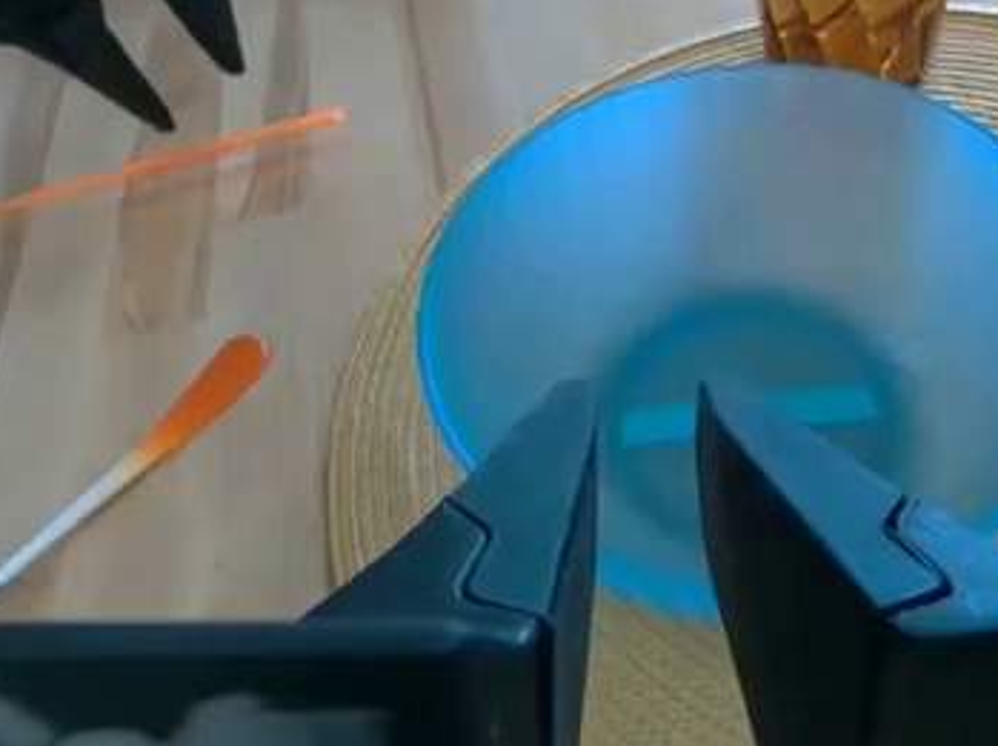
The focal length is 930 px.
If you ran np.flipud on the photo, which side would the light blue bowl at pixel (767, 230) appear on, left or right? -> right
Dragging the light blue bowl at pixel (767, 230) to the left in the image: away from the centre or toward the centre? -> toward the centre
